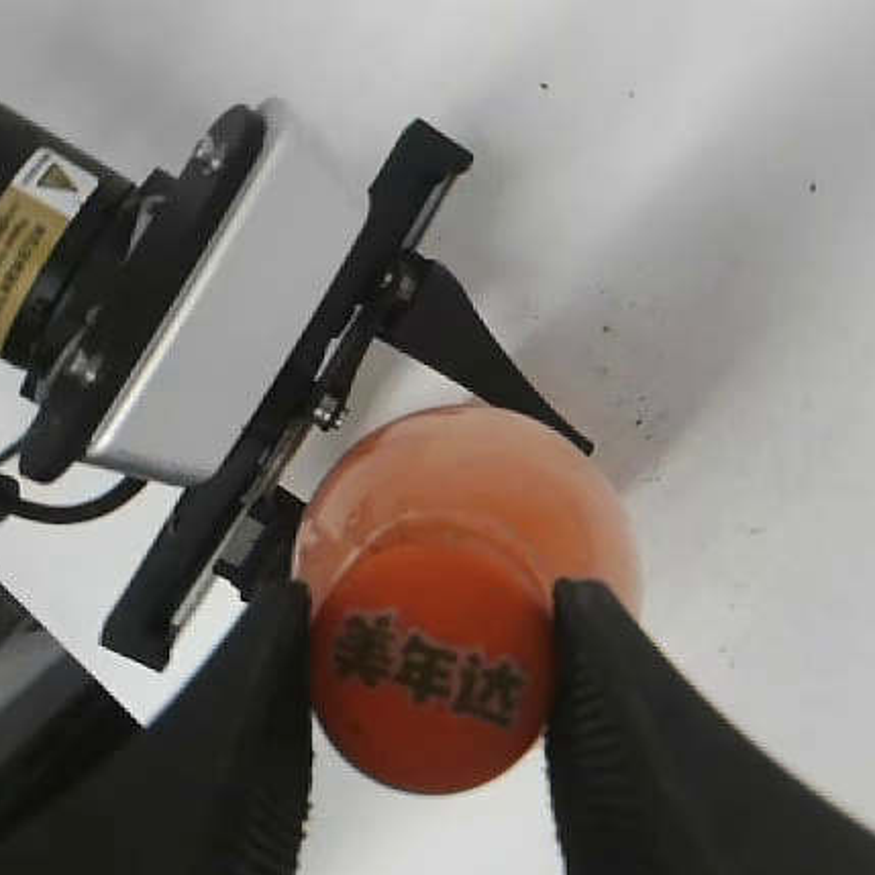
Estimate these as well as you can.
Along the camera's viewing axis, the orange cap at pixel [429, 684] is one hundred fourteen millimetres out.
